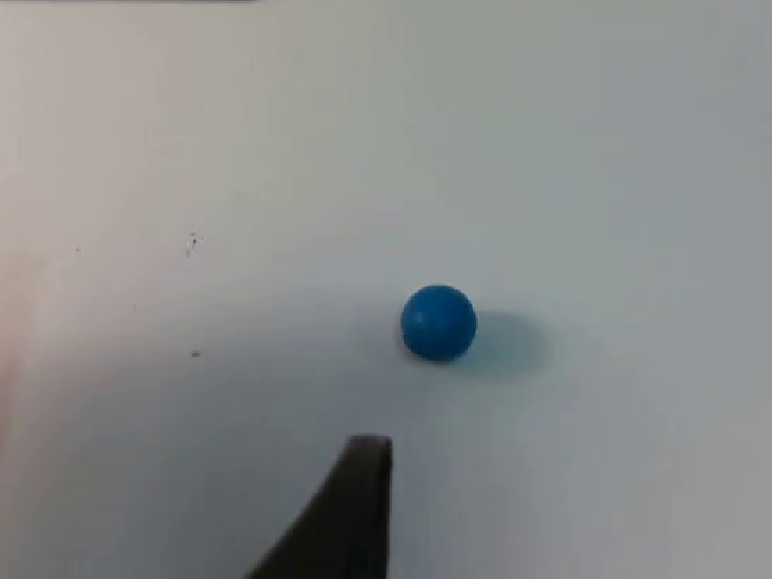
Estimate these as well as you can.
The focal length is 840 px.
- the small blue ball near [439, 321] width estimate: 4 centimetres
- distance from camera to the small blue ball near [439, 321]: 44 centimetres
